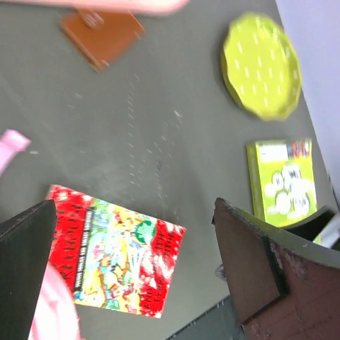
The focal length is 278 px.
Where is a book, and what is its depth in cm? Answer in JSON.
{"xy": [114, 258], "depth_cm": 36.2}
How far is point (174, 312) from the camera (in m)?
0.414
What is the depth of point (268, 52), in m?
0.539
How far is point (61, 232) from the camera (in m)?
0.336
